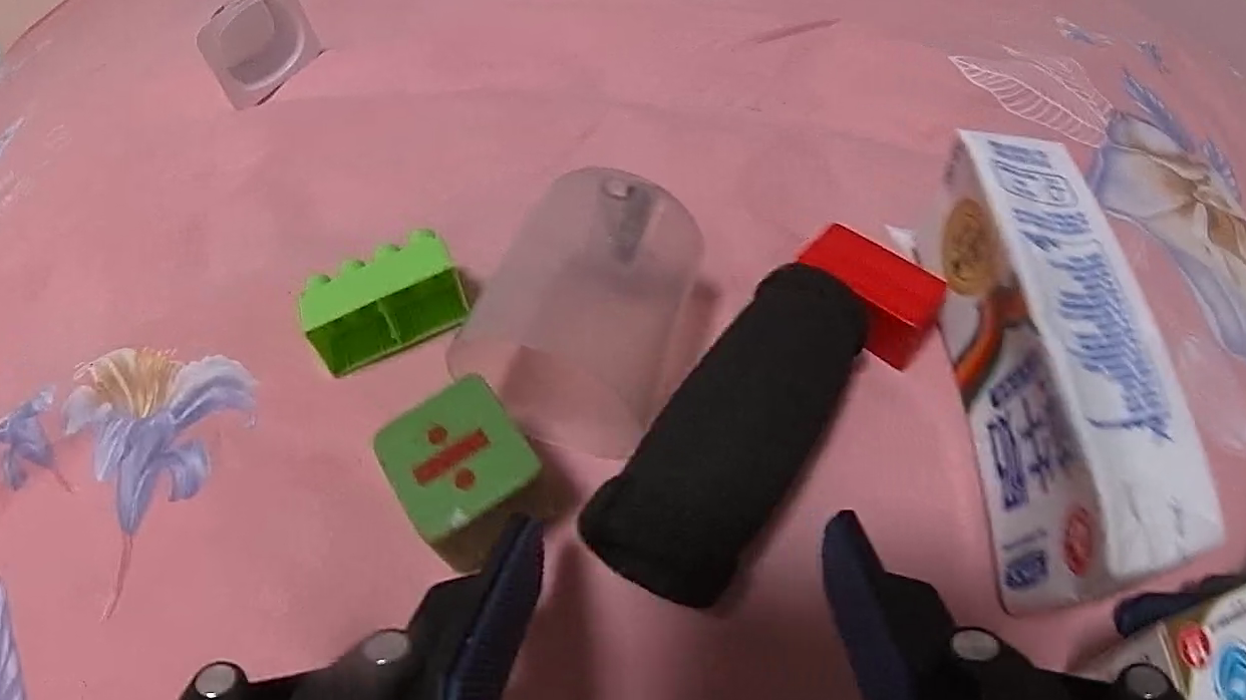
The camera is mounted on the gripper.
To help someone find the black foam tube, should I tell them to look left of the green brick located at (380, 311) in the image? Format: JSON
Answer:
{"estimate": "no"}
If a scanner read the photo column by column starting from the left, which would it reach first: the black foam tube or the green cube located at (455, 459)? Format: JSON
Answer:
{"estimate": "the green cube"}
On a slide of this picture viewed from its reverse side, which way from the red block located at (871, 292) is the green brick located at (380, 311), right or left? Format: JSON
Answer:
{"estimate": "right"}
